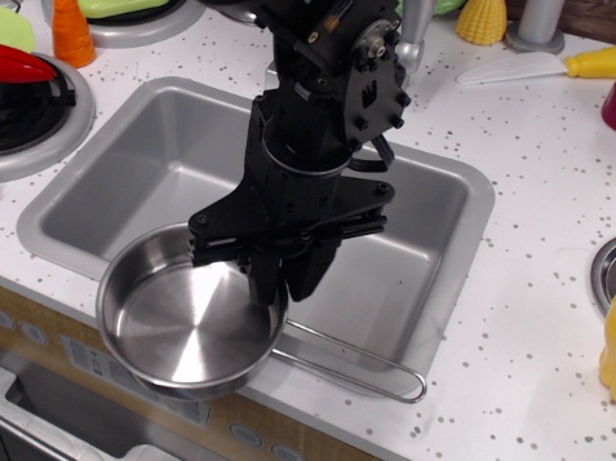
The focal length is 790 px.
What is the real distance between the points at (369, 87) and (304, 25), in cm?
6.6
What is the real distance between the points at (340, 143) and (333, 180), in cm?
2.4
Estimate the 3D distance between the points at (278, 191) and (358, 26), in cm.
9.8
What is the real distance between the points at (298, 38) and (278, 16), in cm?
1.0
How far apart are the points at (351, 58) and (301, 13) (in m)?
0.029
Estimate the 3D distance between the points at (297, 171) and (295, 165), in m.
0.003
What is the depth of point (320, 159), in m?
0.330
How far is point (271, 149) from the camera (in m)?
0.334
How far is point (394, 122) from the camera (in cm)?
33.3
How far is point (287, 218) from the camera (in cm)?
36.2
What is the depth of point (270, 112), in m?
0.353
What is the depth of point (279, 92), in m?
0.326
